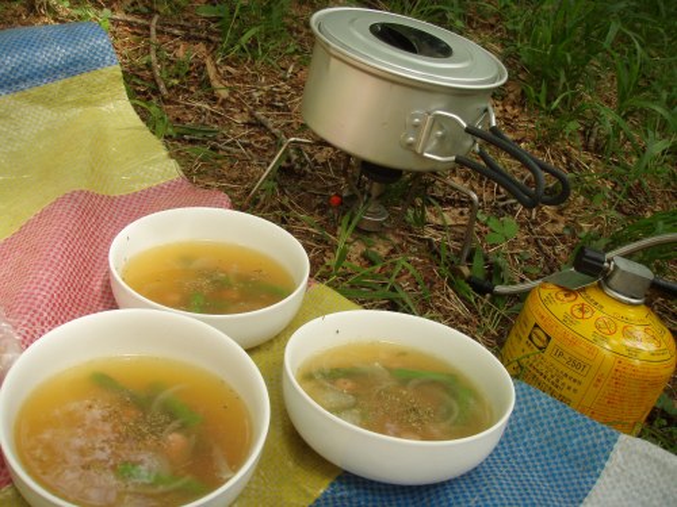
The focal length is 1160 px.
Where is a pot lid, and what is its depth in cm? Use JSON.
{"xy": [408, 47], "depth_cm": 85.8}
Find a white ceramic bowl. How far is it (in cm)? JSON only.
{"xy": [378, 445], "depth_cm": 62.1}
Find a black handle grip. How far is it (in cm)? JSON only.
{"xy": [509, 180], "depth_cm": 78.2}
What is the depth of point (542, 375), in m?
0.80
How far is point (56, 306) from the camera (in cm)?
74.0
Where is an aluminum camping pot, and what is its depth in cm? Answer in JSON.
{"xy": [409, 96], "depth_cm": 81.6}
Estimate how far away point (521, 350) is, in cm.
81.8
